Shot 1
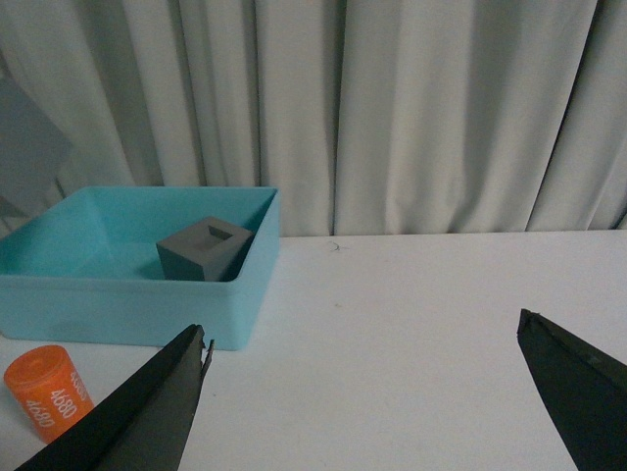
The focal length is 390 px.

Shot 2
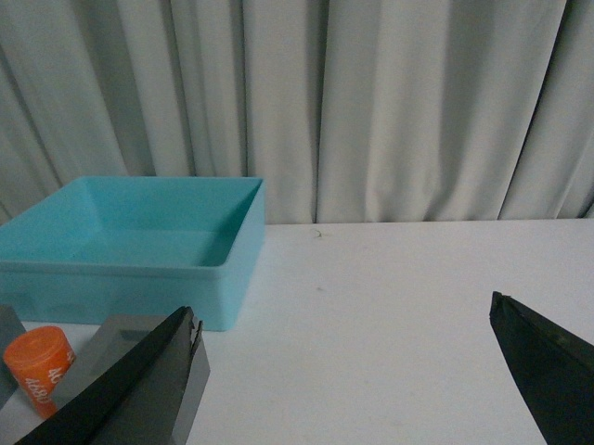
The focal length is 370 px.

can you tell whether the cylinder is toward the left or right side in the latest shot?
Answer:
left
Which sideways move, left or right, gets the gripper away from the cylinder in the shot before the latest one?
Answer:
right
